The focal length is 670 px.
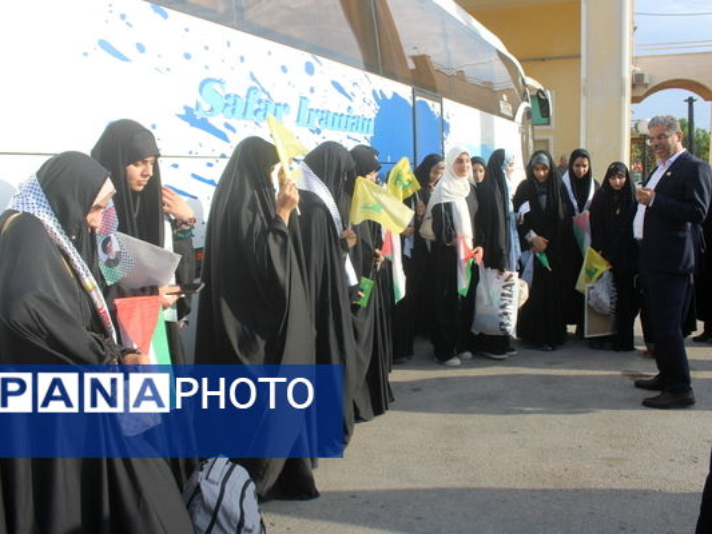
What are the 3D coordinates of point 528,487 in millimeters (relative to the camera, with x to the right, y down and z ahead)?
(909, 1166, 3538)

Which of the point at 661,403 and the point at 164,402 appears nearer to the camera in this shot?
the point at 164,402

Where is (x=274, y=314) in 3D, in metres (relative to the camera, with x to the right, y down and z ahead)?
(-0.41, 0.24, 3.40)

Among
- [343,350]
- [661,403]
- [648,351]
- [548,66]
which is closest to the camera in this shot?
[343,350]

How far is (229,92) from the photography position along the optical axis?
384 centimetres

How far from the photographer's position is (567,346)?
658 centimetres

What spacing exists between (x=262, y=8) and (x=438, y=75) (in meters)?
3.54

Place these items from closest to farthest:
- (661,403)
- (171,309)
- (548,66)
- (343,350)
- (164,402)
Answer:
(164,402)
(171,309)
(343,350)
(661,403)
(548,66)

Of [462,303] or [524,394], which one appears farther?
[462,303]

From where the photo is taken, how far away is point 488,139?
30.0 feet

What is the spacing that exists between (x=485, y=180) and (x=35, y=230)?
14.9ft

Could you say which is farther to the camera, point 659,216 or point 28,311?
point 659,216

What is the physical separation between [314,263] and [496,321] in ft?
8.52

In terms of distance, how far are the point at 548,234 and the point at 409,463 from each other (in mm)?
3351

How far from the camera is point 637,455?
12.8 ft

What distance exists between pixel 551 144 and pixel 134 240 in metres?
19.4

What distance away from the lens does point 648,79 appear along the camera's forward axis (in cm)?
3152

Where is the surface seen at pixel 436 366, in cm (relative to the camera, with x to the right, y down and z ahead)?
(71, 89, 599)

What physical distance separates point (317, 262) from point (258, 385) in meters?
0.80

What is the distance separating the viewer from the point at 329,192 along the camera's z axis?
13.4 feet

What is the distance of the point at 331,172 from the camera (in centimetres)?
414

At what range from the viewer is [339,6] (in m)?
5.35

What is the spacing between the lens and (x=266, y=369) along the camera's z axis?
11.2ft
